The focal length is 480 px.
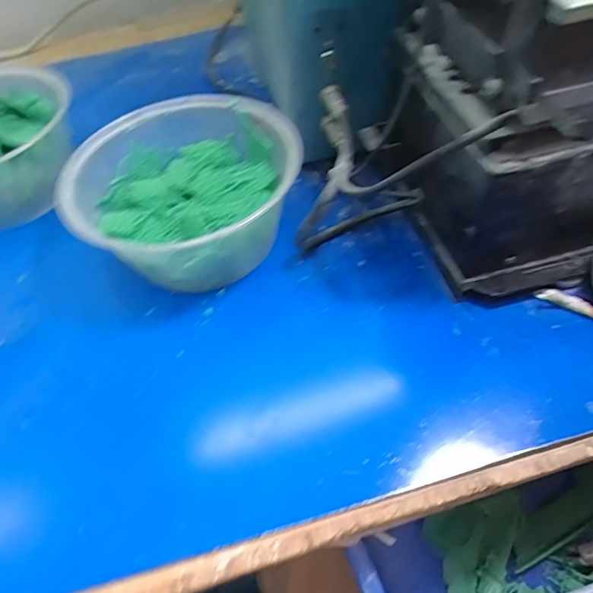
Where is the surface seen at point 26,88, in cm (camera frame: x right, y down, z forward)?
(-24.3, -18.7, 43.0)

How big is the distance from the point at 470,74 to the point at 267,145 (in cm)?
16.1

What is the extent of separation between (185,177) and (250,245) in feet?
0.27

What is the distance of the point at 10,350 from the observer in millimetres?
343

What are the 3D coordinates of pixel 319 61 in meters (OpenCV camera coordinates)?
(0.017, -0.171, 0.348)

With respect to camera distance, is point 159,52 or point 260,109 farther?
point 159,52

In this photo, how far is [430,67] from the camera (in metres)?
0.29

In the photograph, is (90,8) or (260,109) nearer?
(260,109)

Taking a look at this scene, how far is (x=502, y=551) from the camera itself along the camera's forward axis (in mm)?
358

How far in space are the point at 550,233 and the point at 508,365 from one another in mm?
96

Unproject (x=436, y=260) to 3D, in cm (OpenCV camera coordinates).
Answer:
(10.3, -2.7, 35.1)

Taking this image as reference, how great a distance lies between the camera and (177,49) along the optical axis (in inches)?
23.01

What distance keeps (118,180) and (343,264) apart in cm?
18.8

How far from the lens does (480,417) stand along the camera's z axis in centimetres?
29.0

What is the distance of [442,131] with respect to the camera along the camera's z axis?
0.29m

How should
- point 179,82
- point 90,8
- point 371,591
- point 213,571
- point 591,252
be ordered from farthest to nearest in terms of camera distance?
point 90,8, point 179,82, point 591,252, point 371,591, point 213,571

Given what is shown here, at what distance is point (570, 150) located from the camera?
0.810ft

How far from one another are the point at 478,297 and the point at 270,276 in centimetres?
15.0

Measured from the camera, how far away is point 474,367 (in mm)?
308

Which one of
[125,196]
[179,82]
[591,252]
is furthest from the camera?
[179,82]

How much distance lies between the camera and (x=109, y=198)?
0.37 m

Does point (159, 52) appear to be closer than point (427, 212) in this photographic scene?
No

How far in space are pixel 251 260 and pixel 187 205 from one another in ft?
0.21
